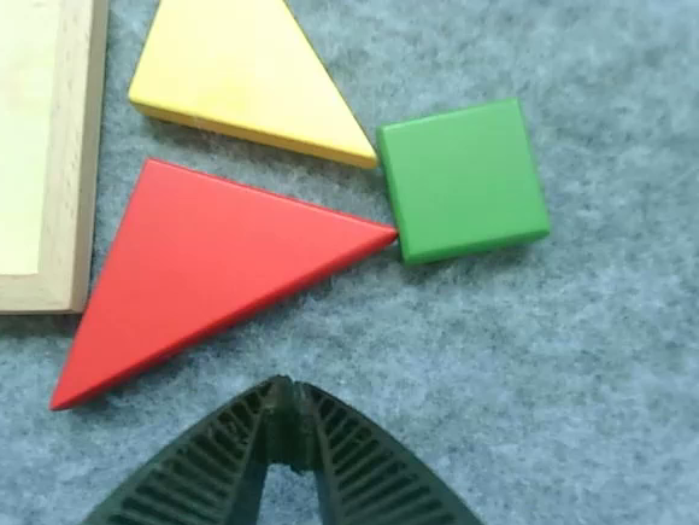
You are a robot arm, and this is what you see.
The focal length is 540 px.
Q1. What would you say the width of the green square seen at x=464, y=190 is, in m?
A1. About 0.034 meters

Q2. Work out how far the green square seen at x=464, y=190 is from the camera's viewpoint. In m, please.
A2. About 0.128 meters

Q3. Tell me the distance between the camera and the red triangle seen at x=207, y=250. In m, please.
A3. About 0.131 meters

